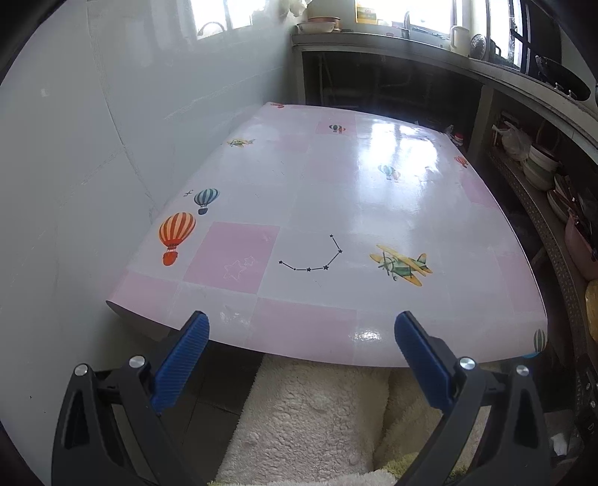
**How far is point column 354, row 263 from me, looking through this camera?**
~23.4 cm

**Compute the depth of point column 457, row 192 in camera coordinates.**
~30.6 cm

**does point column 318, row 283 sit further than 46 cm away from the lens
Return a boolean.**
False

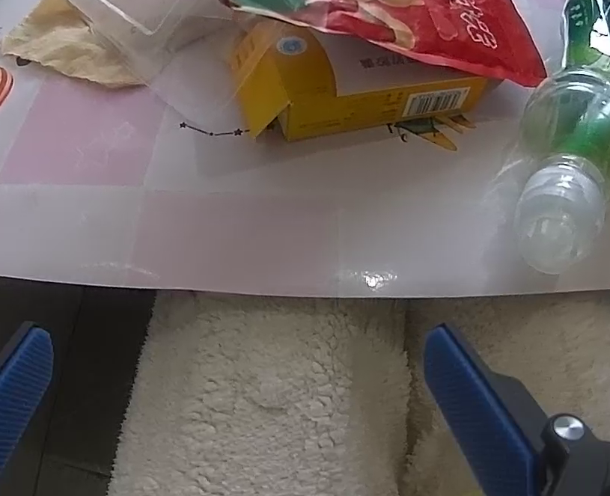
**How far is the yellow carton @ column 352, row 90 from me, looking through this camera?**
~20.9 cm

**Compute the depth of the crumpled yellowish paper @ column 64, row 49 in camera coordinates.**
~26.2 cm

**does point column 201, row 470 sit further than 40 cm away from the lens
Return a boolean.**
False

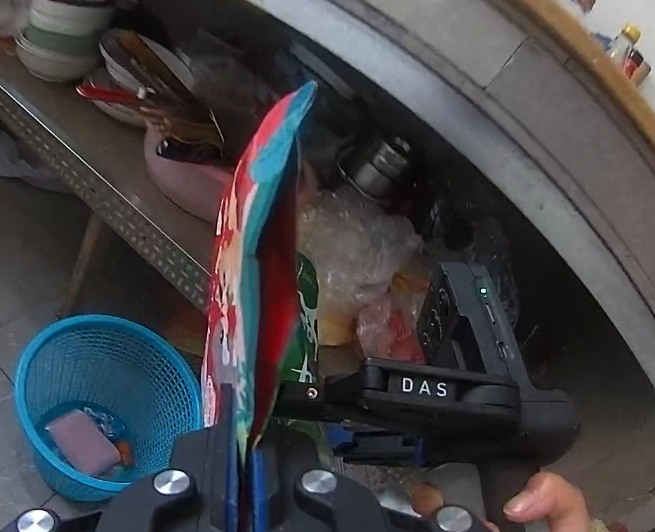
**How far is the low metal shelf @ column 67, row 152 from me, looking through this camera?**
~50.6 cm

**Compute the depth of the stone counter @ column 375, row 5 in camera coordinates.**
~27.0 cm

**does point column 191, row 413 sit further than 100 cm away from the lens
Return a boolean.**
False

